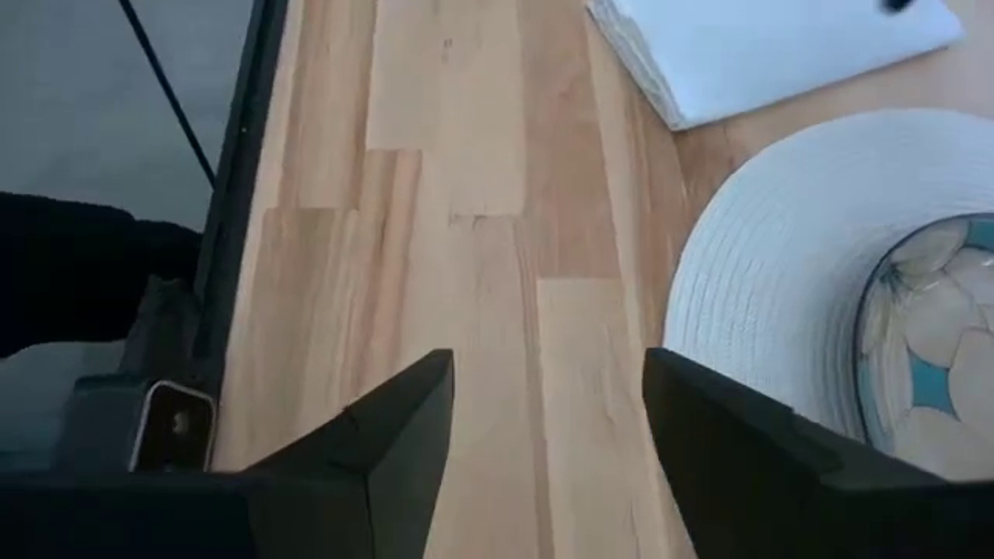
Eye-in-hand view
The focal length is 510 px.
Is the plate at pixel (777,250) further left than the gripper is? Nope
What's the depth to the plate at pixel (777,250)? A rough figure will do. 266 millimeters
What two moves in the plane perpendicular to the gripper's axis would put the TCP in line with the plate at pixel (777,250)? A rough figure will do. Right 136 millimeters / down 22 millimeters
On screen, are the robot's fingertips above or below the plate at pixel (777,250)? Below
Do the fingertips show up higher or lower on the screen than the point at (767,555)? Higher
